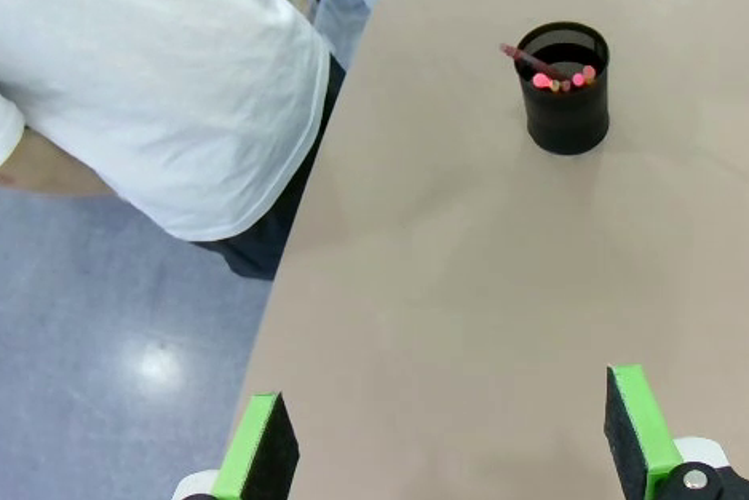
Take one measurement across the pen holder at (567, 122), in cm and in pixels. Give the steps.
Physical size: about 12.3 cm
Edges: (562, 23), (562, 154)
Apparent size = 154 - 23 = 131 px
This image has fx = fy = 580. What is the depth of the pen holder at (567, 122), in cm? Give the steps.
Distance from the camera = focal length * physical size / apparent size = 580 * 12.3 / 131 = 54.5 cm
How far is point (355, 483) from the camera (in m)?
0.471
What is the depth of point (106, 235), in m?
1.948
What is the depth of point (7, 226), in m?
2.175
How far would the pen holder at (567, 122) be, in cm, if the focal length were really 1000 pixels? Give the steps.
Distance from the camera = focal length * physical size / apparent size = 1000 * 12.3 / 131 = 93.9 cm
